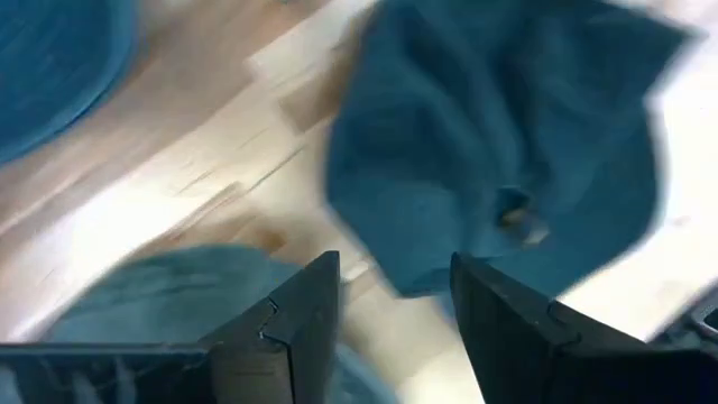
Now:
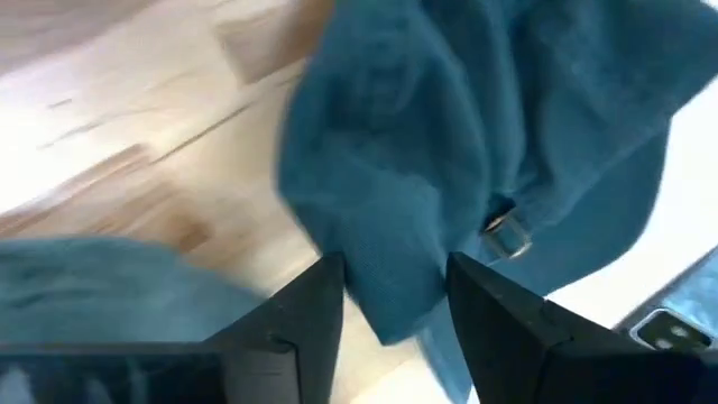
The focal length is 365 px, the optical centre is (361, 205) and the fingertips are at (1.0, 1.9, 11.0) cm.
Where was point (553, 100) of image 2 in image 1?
[539, 108]
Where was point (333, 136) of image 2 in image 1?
[360, 160]
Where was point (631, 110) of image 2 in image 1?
[605, 110]
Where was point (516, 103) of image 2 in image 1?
[505, 117]
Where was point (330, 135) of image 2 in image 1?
[358, 160]
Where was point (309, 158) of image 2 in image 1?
[345, 178]
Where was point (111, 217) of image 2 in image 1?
[219, 234]
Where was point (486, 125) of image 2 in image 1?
[481, 137]
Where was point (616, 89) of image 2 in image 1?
[587, 92]
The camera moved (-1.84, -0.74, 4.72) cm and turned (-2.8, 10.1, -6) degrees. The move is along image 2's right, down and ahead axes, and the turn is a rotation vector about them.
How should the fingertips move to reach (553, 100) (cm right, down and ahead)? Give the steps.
Match in image 1: (539, 108)
Lens distortion: small
Corrected for the turn = (539, 108) rotated by (2.8, -10.1, 6) degrees = (476, 111)
Parallax in x = 476 - 553 = -77 px
Pixels from centre = 476 - 361 = 115 px
Depth = (focal length * move right - pixels from centre * move ahead) / parallax = (365 * (-1.84) - 115 * 4.72) / (-77) = (-671.6 - 542.8) / (-77) = -1214.4 / (-77) = 15.8 cm
Right of the camera = (x - centre x) * depth / focal length = (553 - 361) * 15.8 / 365 = 8.3 cm
Down from the camera = (y - centre y) * depth / focal length = (100 - 205) * 15.8 / 365 = -4.5 cm
From the fingertips = (right, down, depth) - fingertips = (8.3, -4.5, 15.8) - (1.0, 1.9, 11.0) = (7.3, -6.4, 4.8) cm
Between the fingers? no
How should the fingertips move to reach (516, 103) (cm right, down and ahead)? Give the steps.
Match in image 1: (505, 117)
Lens distortion: small
Corrected for the turn = (505, 117) rotated by (2.8, -10.1, 6) degrees = (445, 115)
Parallax in x = 445 - 516 = -71 px
Pixels from centre = 445 - 361 = 84 px
Depth = (focal length * move right - pixels from centre * move ahead) / parallax = (365 * (-1.84) - 84 * 4.72) / (-71) = (-671.6 - 396.48) / (-71) = -1068.08 / (-71) = 15.0 cm
Right of the camera = (x - centre x) * depth / focal length = (516 - 361) * 15.0 / 365 = 6.4 cm
Down from the camera = (y - centre y) * depth / focal length = (103 - 205) * 15.0 / 365 = -4.2 cm
From the fingertips = (right, down, depth) - fingertips = (6.4, -4.2, 15.0) - (1.0, 1.9, 11.0) = (5.4, -6.1, 4.0) cm
Between the fingers? no
